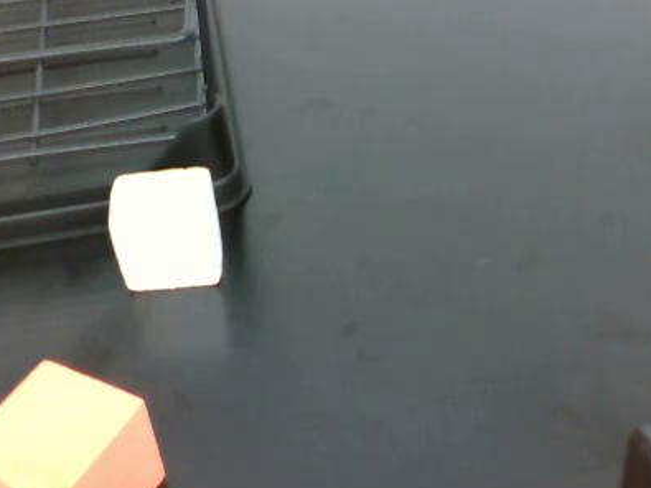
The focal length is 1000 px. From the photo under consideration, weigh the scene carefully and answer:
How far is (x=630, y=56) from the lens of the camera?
1.532 feet

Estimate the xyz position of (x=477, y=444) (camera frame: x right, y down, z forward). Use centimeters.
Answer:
(4.7, 6.2, 31.1)

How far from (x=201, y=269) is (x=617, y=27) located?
0.248m

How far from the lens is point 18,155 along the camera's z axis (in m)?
0.407

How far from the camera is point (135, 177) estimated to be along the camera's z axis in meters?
0.365

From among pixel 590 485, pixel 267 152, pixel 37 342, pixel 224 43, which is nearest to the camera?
pixel 590 485

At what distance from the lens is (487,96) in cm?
44.9

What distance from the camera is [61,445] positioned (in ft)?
0.901

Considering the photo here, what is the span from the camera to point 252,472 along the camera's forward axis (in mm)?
307

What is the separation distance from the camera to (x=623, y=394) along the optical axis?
323mm

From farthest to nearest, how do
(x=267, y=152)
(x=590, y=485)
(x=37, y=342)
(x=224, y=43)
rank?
(x=224, y=43) → (x=267, y=152) → (x=37, y=342) → (x=590, y=485)

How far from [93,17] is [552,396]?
0.307 metres

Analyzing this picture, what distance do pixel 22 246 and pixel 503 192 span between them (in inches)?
7.51

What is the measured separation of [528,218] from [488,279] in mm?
37

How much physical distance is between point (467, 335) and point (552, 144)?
0.380ft

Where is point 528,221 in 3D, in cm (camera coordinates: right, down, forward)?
(7.8, -0.9, 38.6)

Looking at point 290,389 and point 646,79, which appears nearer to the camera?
point 290,389

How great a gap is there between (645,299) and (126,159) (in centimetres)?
21.2

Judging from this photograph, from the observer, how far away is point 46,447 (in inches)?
10.80

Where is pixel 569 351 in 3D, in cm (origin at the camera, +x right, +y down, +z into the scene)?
(8.1, 3.6, 33.7)

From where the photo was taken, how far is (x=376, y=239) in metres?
0.382

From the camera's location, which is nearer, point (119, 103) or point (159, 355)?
point (159, 355)

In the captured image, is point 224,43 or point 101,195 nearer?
point 101,195
